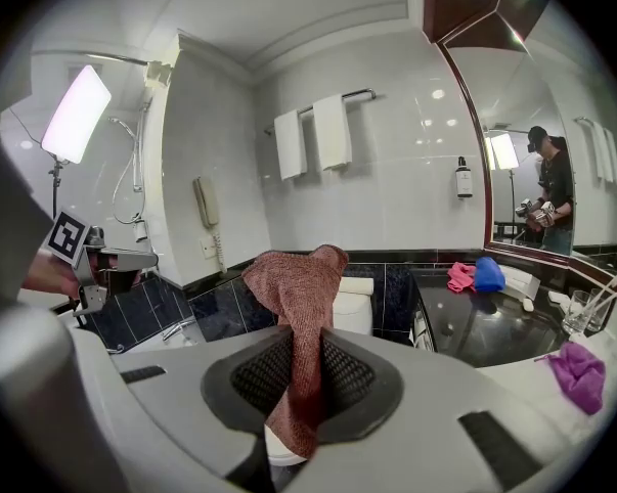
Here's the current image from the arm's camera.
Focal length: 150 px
If you stretched a string from the spot at pixel (202, 159) straight to the reddish-brown cloth at (299, 289), how long would it be, in centimeters?
=> 79.0 centimeters
If you stretched a string from the spot at pixel (364, 153) straight to the spot at pixel (339, 113), how long would it be, in centimeters?
=> 21.4 centimeters
If you stretched a string from the spot at pixel (403, 267) straight to the spot at pixel (246, 183), how long would it be, in centimeters?
=> 93.4 centimeters
If you stretched a string from the spot at pixel (281, 150) straight to the spot at pixel (270, 173), how long would it be, in centimeters?
=> 18.9 centimeters
Please determine whether the reddish-brown cloth at (299, 289) is closer to the camera than the spot at pixel (403, 267). Answer yes or no.
=> Yes
